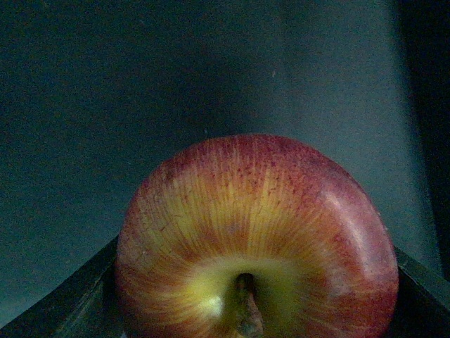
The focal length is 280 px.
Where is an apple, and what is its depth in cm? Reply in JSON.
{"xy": [256, 240], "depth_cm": 6.1}
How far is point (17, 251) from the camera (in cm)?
25.2
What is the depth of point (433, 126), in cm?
24.4
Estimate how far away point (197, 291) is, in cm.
6.6
